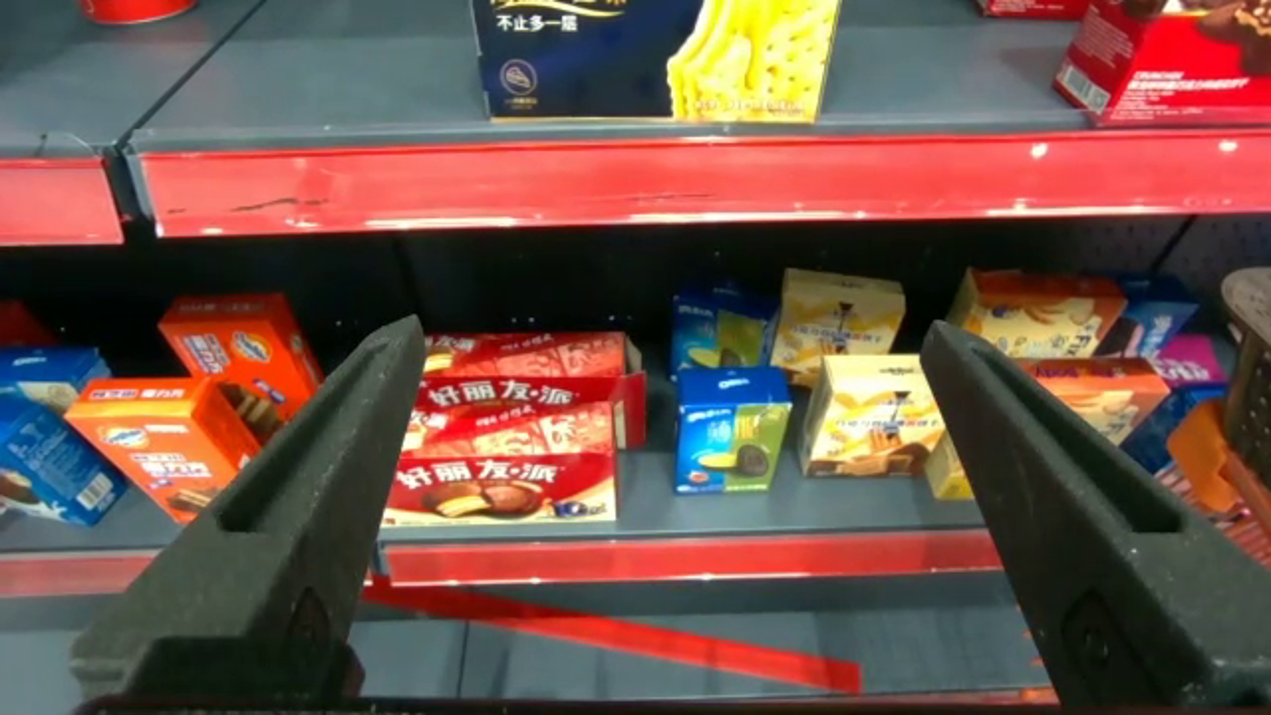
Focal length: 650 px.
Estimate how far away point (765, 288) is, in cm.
74.6
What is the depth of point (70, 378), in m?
0.57
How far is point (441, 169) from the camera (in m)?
0.32
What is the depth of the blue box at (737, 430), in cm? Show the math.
Actual size ≈ 9.7 cm
Edges: (680, 430), (785, 430)
Size in the image = 785 − 680 = 105 px
Depth = focal length × actual size ÷ size in the image = 650 × 9.7 ÷ 105 = 60.0 cm
